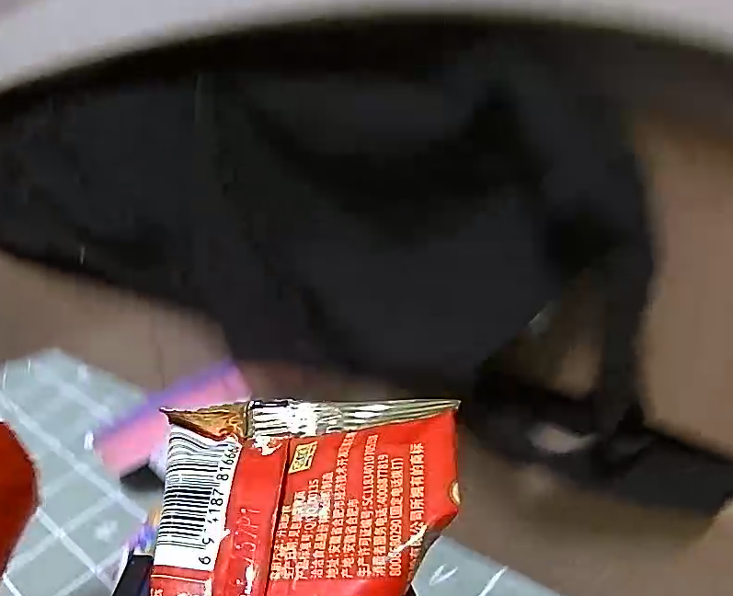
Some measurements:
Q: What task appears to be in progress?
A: Possibly picking up or sorting small items
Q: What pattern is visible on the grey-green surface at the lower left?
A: The surface is marked with a grid of pale lines.
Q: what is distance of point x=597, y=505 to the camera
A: roughly 26.0 cm
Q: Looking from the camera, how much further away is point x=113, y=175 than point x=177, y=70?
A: roughly 5.0 cm
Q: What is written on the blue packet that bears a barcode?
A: The packet bearing a barcode is red rather than blue, and it carries lines of Chinese text and digits.
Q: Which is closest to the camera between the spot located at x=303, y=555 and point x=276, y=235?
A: the spot located at x=303, y=555
